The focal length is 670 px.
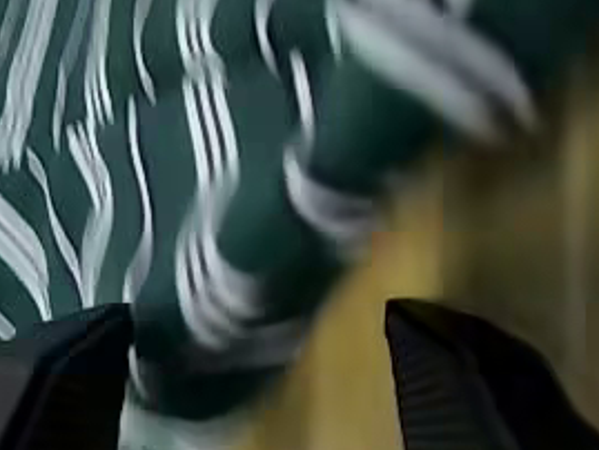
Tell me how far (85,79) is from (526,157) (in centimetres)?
10.0

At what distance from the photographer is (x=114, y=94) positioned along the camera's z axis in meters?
0.140

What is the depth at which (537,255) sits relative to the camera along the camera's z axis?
9.3 centimetres

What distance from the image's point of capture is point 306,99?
10.6cm

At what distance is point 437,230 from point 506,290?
0.050 ft

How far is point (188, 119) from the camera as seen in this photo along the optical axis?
118 mm

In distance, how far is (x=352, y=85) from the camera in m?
0.093

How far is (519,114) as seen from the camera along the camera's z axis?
0.293ft

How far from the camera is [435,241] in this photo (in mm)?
104

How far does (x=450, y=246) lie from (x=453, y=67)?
0.095 feet

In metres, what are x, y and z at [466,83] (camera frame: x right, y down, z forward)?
(0.020, -0.017, 0.086)

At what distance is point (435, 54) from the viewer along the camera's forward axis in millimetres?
85

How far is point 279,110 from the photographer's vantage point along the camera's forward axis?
10.9cm

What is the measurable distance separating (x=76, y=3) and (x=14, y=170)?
45 mm

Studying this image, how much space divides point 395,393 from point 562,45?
49 mm

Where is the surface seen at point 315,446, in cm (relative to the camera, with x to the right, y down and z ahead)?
(0.2, 3.7, 11.3)

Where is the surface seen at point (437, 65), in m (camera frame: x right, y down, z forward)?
(0.017, -0.020, 0.085)
